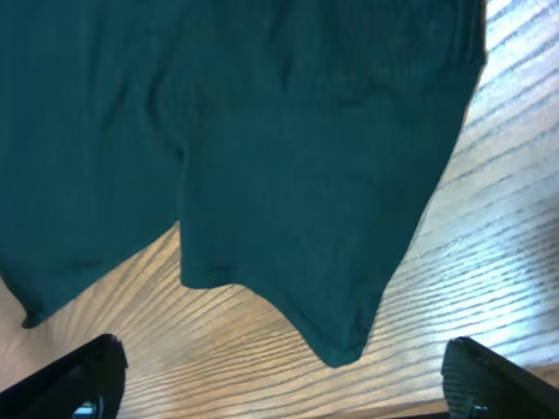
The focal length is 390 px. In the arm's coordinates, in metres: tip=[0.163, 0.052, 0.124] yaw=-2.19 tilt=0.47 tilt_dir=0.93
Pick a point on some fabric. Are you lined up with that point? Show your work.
Fabric: pixel (247, 118)
Where the gripper would land: (400, 188)
Offset right in the picture: about -0.095 m
Offset up in the picture: about 0.028 m
Picture right, in the arm's axes = (cos(yaw), sin(yaw)) = (cos(-2.19), sin(-2.19)) = (-0.580, -0.814)
Picture up, in the arm's axes = (-sin(yaw), cos(yaw)) = (0.814, -0.580)
Move = offset right * picture right + offset up * picture up = -0.095 * (-0.580, -0.814) + 0.028 * (0.814, -0.580) = (0.078, 0.061) m
New position = tip + move = (0.163, 0.052) + (0.078, 0.061) = (0.241, 0.113) m
Length of the move = sqrt(0.078^2 + 0.061^2) = 0.099 m
Lined up (within 0.02 m)? 0.099 >= 0.02, so no
